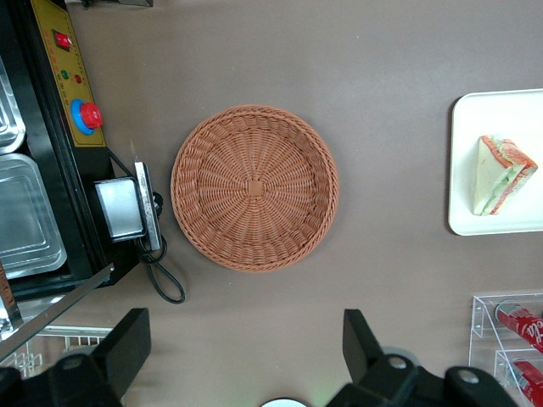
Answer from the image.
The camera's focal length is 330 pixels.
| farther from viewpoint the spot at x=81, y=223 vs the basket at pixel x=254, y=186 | basket at pixel x=254, y=186 |
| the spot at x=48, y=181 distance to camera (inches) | 19.3 |
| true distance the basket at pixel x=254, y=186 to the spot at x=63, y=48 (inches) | 14.9 |
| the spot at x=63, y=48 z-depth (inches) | 20.5 |
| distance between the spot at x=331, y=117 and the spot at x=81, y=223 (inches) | 17.9 |
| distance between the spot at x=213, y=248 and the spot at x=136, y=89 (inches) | 12.6 |
